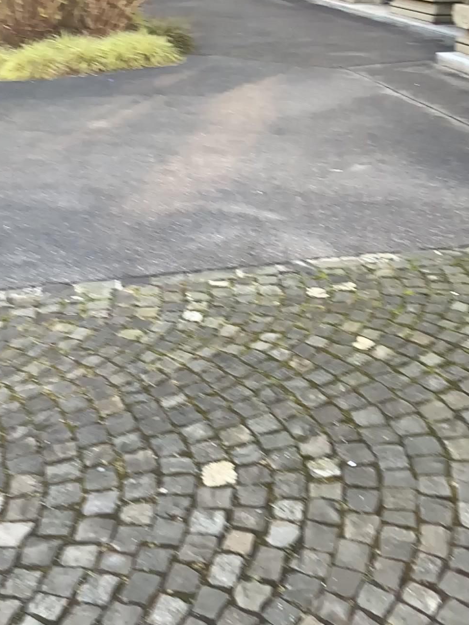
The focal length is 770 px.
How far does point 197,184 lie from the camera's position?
4792mm

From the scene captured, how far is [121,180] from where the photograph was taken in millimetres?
4826

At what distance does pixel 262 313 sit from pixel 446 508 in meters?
1.28

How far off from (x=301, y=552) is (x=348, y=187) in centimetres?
309

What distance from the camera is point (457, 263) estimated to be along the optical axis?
3.61m

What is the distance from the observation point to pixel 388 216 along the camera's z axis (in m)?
4.20

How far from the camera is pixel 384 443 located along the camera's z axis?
92.9 inches

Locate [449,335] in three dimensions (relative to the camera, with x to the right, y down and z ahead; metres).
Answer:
(0.84, 0.09, 2.98)

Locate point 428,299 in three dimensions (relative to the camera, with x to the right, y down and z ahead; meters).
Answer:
(0.83, -0.06, 3.27)

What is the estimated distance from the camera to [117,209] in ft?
13.7

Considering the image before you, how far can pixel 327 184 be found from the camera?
4747 millimetres

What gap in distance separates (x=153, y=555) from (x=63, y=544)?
0.24 meters

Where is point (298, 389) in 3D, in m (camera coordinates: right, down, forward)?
(0.22, 0.27, 2.64)

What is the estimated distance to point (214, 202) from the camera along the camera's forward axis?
4436 mm

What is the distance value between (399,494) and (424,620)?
45 cm

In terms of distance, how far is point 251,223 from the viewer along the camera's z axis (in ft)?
13.5
